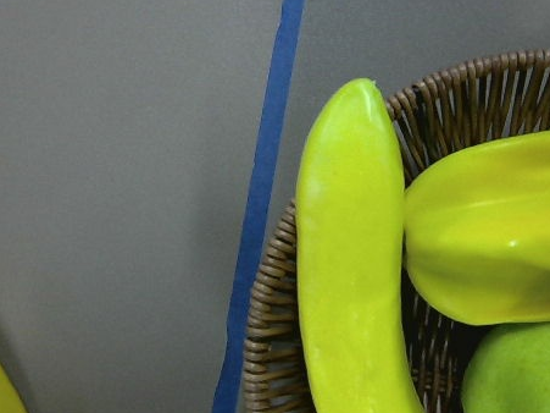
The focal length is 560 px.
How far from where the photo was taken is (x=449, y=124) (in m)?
0.218

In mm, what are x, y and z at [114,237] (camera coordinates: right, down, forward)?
(-72, 14, 254)

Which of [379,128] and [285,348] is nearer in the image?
[379,128]

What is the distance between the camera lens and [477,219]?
181mm

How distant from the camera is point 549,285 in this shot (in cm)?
17.8

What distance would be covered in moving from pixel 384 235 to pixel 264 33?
12.0 cm

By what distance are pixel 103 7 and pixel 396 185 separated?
6.37 inches

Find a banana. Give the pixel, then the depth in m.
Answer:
[346, 293], 0.181 m

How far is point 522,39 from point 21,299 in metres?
0.253

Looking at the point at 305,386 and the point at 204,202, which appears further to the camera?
the point at 204,202

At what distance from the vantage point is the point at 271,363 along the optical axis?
0.214m

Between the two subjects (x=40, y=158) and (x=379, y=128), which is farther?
(x=40, y=158)

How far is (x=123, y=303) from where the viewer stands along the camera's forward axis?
253 millimetres

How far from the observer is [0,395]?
23.7 cm

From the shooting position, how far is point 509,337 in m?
0.186

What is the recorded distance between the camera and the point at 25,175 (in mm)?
255

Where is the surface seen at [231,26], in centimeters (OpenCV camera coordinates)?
(-2.0, -8.1, 25.2)

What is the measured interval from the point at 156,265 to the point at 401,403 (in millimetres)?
122

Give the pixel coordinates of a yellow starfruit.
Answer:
[511, 229]
